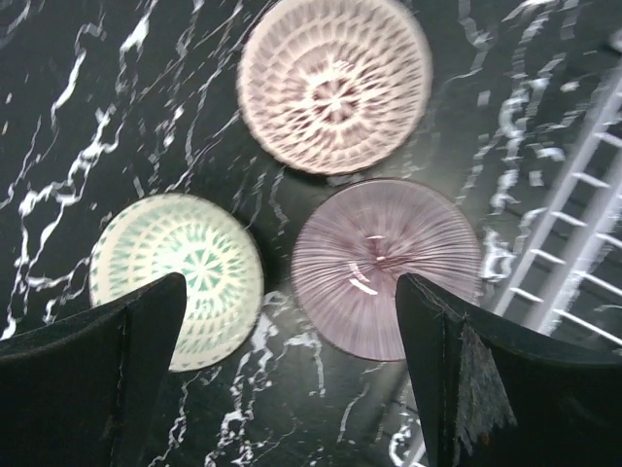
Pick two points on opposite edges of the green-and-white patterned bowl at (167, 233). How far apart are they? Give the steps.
True span ≈ 11.1 cm
Edges: (113, 219), (249, 333)
Span in the image = √((249 − 113)² + (333 − 219)²) = 177 px
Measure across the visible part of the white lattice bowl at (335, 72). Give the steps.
True span ≈ 11.2 cm
Edges: (237, 87), (429, 87)
Span in the image = 429 − 237 = 192 px
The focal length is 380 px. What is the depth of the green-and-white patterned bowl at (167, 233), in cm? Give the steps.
Distance from the camera = focal length × true span ÷ span in the image = 380 × 11.1 ÷ 177 = 23.8 cm
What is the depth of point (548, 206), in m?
0.272
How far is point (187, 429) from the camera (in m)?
0.309
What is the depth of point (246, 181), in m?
0.291
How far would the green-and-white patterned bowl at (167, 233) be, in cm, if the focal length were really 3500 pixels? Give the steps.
Distance from the camera = focal length × true span ÷ span in the image = 3500 × 11.1 ÷ 177 = 219.5 cm
